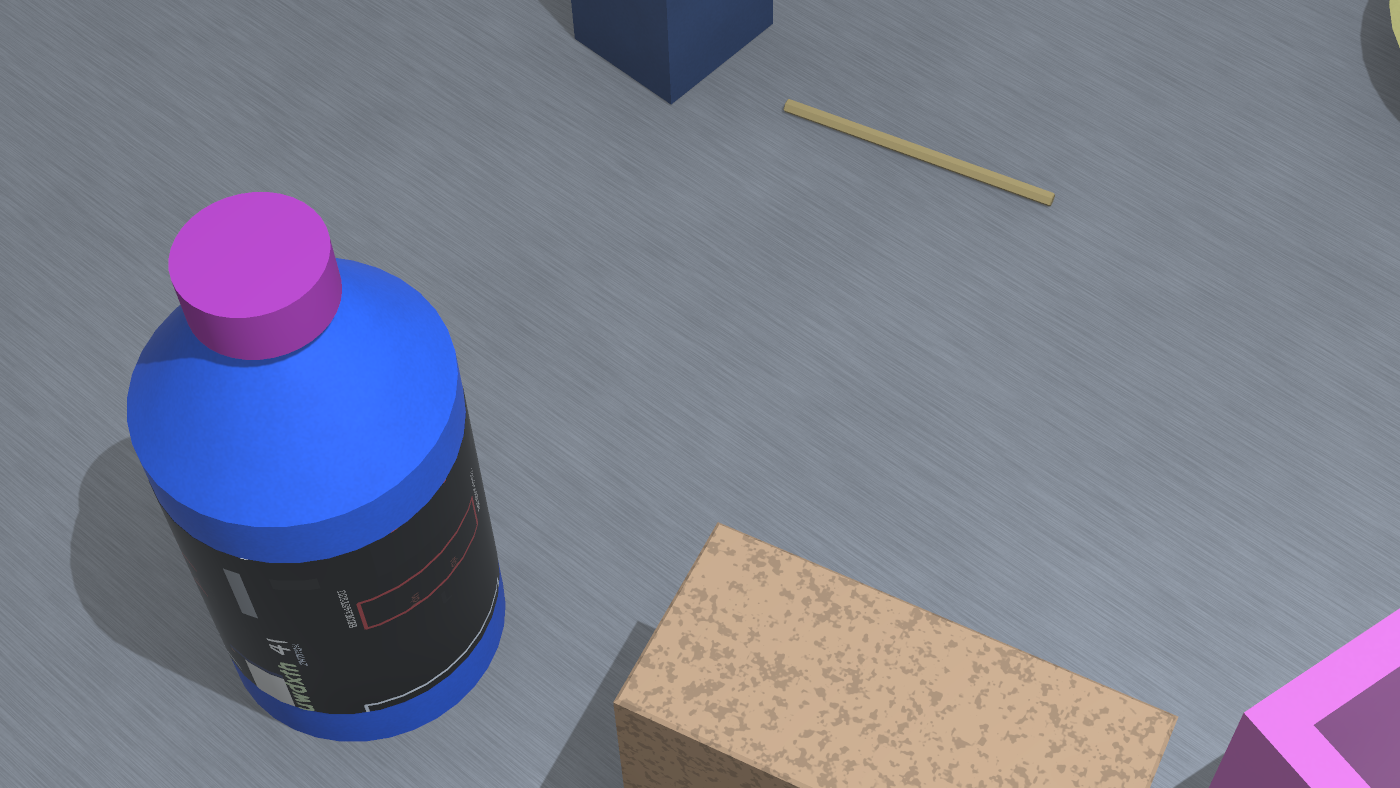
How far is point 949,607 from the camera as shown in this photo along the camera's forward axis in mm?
484

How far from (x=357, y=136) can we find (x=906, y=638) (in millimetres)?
257

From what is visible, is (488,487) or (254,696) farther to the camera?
(488,487)

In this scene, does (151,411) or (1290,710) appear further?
(151,411)

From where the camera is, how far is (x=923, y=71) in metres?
0.585

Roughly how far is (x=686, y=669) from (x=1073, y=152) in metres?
0.237

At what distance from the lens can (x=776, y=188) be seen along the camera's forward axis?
0.560m

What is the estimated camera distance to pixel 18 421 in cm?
52.0

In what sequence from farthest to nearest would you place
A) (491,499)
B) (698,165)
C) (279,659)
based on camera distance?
(698,165) → (491,499) → (279,659)

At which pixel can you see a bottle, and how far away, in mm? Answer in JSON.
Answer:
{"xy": [319, 474], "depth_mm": 384}

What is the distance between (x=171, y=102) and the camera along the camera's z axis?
58.4 centimetres

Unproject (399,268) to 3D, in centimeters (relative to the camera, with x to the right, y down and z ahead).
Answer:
(-8.2, -3.4, 54.7)

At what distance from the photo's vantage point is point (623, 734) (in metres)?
0.402

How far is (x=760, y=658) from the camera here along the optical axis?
0.396 metres

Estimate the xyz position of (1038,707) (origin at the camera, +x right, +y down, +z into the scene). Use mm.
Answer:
(66, 61, 388)

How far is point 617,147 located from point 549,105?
0.086 feet

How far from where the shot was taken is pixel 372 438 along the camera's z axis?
38.7cm

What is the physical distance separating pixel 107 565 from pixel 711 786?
18.0 cm
